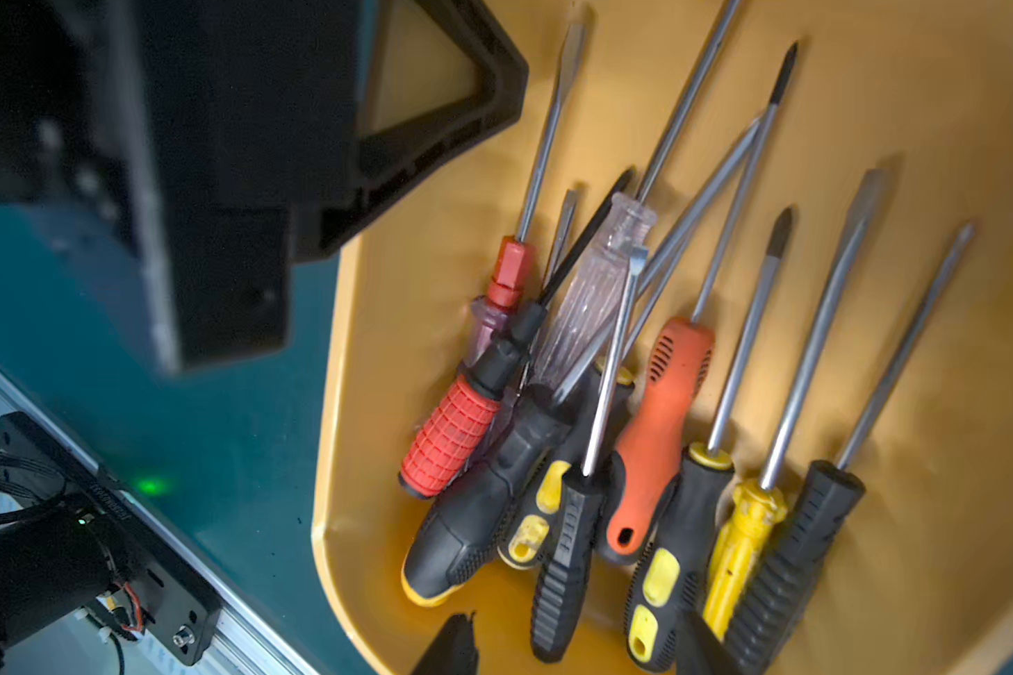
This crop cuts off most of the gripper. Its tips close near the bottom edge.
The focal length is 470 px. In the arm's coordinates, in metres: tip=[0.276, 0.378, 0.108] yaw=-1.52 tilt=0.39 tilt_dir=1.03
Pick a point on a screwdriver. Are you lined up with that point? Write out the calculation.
Screwdriver: at (663, 590)
Spot straight below the gripper: (627, 512)
Offset right in the picture ≈ 0.013 m
Offset up in the picture ≈ -0.026 m
Picture right, in the arm's axes = (cos(yaw), sin(yaw)) = (cos(-1.52), sin(-1.52)) = (0.051, -0.999)
Picture up, in the arm's axes = (-sin(yaw), cos(yaw)) = (0.999, 0.051)
Move = offset right · picture right + offset up · picture up = 0.013 · (0.051, -0.999) + (-0.026) · (0.999, 0.051) = (-0.025, -0.014) m
Target = tip + move = (0.276, 0.378) + (-0.025, -0.014) = (0.251, 0.364) m
Length of the move = √((-0.025)² + (-0.014)²) = 0.029 m
Lined up (within 0.02 m)? 0.029 ≥ 0.02, so no
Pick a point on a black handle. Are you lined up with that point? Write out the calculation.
Black handle: at (561, 582)
Spot straight below the gripper: (627, 512)
Offset right in the picture ≈ -0.021 m
Offset up in the picture ≈ -0.026 m
Picture right, in the arm's axes = (cos(yaw), sin(yaw)) = (cos(-1.52), sin(-1.52)) = (0.051, -0.999)
Picture up, in the arm's axes = (-sin(yaw), cos(yaw)) = (0.999, 0.051)
Move = offset right · picture right + offset up · picture up = -0.021 · (0.051, -0.999) + (-0.026) · (0.999, 0.051) = (-0.027, 0.020) m
Target = tip + move = (0.276, 0.378) + (-0.027, 0.020) = (0.249, 0.398) m
Length of the move = √((-0.027)² + 0.020²) = 0.034 m
Lined up (within 0.02 m)? 0.034 ≥ 0.02, so no
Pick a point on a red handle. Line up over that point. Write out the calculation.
Red handle: at (450, 434)
Spot straight below the gripper: (627, 512)
Offset right in the picture ≈ -0.057 m
Offset up in the picture ≈ 0.023 m
Picture right, in the arm's axes = (cos(yaw), sin(yaw)) = (cos(-1.52), sin(-1.52)) = (0.051, -0.999)
Picture up, in the arm's axes = (-sin(yaw), cos(yaw)) = (0.999, 0.051)
Move = offset right · picture right + offset up · picture up = -0.057 · (0.051, -0.999) + 0.023 · (0.999, 0.051) = (0.020, 0.058) m
Target = tip + move = (0.276, 0.378) + (0.020, 0.058) = (0.296, 0.436) m
Length of the move = √(0.020² + 0.058²) = 0.061 m
Lined up before moving (within 0.02 m)? 0.061 ≥ 0.02, so no
